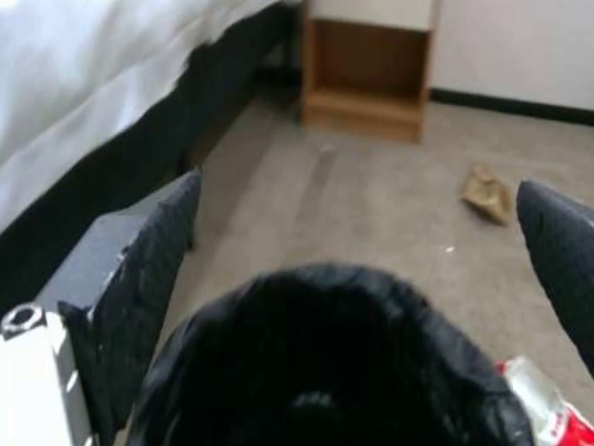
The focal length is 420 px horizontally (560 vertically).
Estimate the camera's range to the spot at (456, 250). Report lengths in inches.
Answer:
36.8
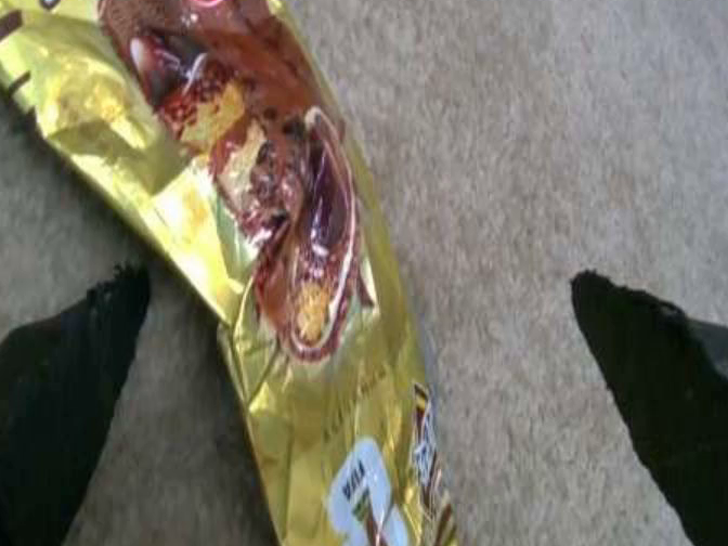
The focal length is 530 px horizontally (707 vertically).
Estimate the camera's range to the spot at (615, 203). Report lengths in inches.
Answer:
10.3
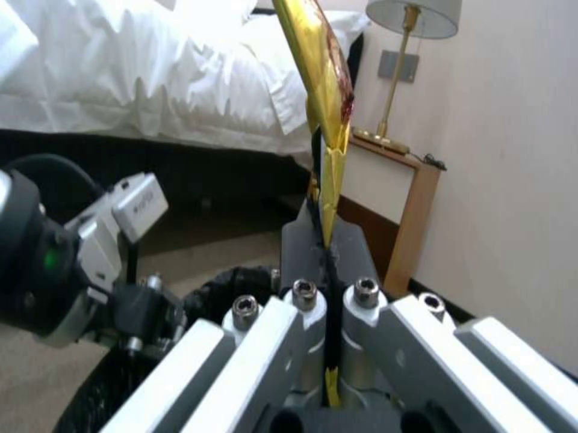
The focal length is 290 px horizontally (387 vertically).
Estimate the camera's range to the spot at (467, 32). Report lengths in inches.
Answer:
47.2
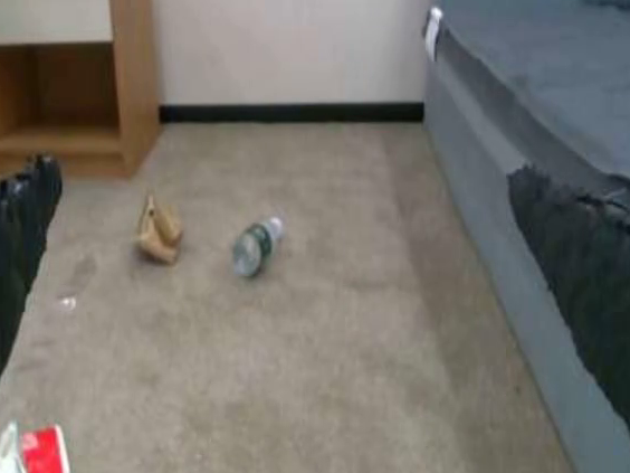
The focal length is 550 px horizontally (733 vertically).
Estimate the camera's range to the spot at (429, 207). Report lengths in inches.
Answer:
50.7
